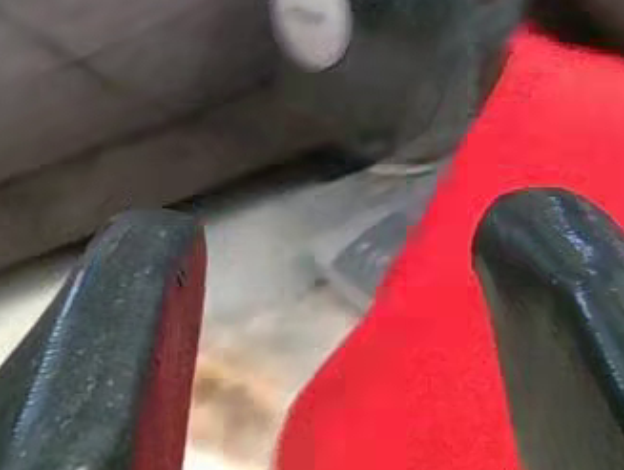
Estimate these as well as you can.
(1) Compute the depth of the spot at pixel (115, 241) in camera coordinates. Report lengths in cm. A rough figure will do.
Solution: The spot at pixel (115, 241) sits 9 centimetres from the camera.
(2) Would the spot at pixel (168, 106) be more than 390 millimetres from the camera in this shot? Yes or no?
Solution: yes
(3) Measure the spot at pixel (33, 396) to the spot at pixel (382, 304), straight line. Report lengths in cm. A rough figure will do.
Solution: The spot at pixel (382, 304) lies at a distance from the spot at pixel (33, 396) of about 46 centimetres.
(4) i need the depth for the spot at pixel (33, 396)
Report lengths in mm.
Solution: The camera sees the spot at pixel (33, 396) at a depth of 61 millimetres.
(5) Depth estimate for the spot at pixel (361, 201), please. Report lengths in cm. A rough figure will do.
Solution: The distance between the lens and the spot at pixel (361, 201) is 107 centimetres.
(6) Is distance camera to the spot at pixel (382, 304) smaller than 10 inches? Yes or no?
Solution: no
